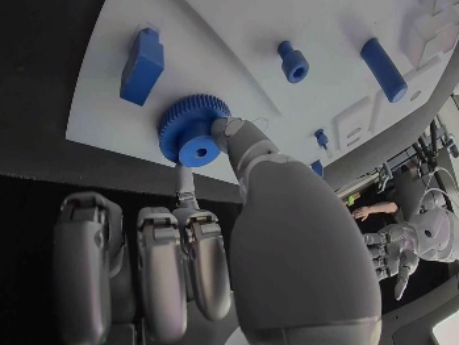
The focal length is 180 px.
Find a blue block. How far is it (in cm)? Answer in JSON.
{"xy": [141, 65], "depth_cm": 5.9}
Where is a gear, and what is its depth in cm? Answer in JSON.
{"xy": [192, 132], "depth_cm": 12.1}
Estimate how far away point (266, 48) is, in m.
0.084
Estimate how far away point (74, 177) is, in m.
0.137
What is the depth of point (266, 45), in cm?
8.3
